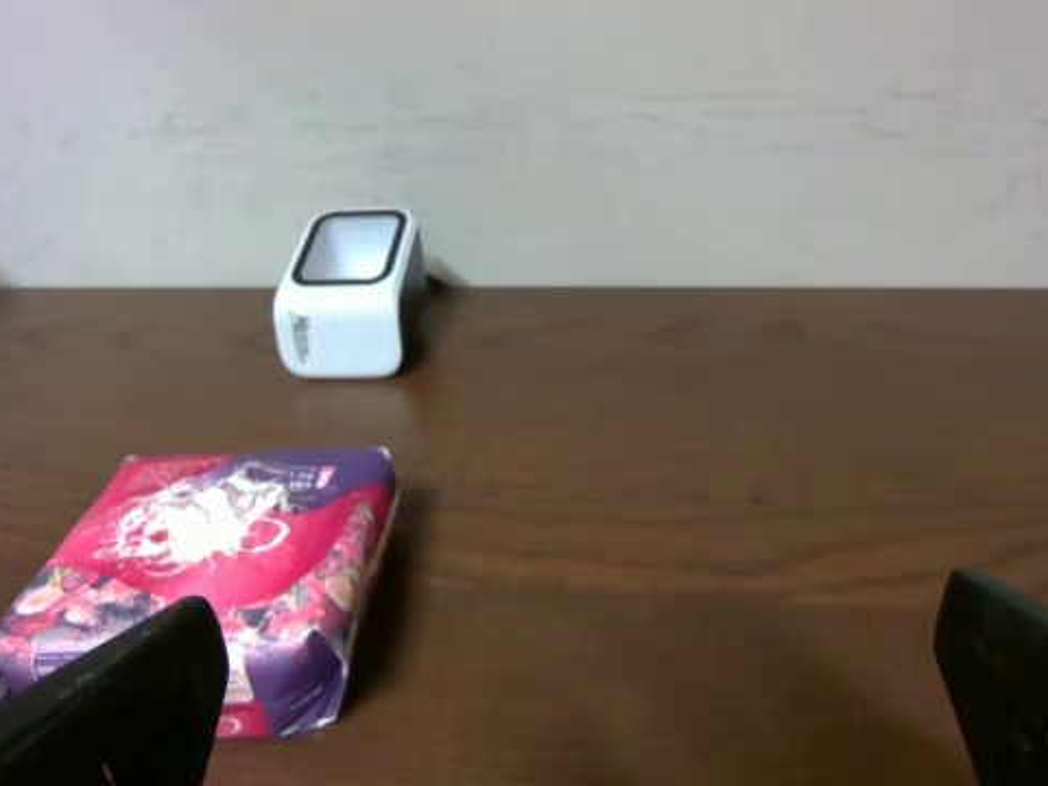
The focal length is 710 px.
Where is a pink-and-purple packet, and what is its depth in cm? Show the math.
Position in the image: (252, 531)
Edges: (25, 591), (367, 591)
Size in the image = 367 - 25 = 342 px
Real size: about 12.4 cm
Distance from the camera = focal length * real size / size in the image = 710 * 12.4 / 342 = 25.7 cm
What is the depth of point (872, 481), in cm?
37.5
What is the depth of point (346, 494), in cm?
29.7
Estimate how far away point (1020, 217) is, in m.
0.540
